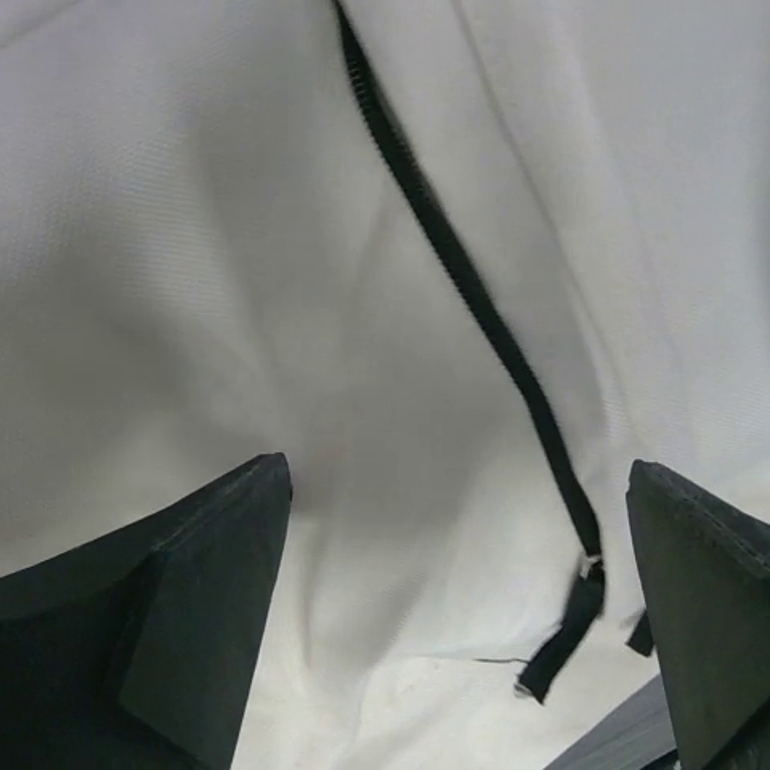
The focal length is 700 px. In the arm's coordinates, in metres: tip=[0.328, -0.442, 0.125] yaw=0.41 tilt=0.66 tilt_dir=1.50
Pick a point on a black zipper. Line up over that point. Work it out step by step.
Black zipper: at (589, 589)
Where the gripper would land: (429, 442)
Gap right in the picture ≈ 0.047 m
Gap up in the picture ≈ -0.051 m
Picture right, in the arm's axes = (cos(yaw), sin(yaw)) = (cos(0.41), sin(0.41)) = (0.917, 0.399)
Picture up, in the arm's axes = (-sin(yaw), cos(yaw)) = (-0.399, 0.917)
Move = gap right × picture right + gap up × picture up = 0.047 × (0.917, 0.399) + (-0.051) × (-0.399, 0.917) = (0.063, -0.028) m
Goal = tip + move = (0.328, -0.442) + (0.063, -0.028) = (0.391, -0.470) m
Distance to move = √(0.063² + (-0.028)²) = 0.069 m
Lined up before moving (within 0.02 m)? 0.069 ≥ 0.02, so no
